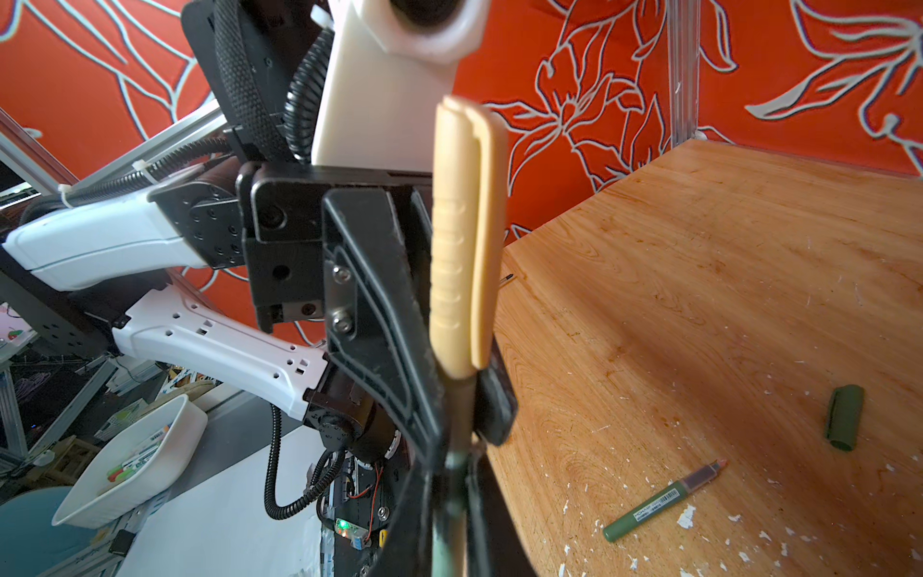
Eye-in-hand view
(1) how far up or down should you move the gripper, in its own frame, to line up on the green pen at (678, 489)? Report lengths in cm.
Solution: The gripper's vertical error to the green pen at (678, 489), expressed in its own frame, is 19.2cm down.
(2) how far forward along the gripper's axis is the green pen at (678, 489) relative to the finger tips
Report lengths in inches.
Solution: Around 4.6in to go.
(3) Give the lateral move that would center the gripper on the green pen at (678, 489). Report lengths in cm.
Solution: 19.8cm right to line up with the green pen at (678, 489).
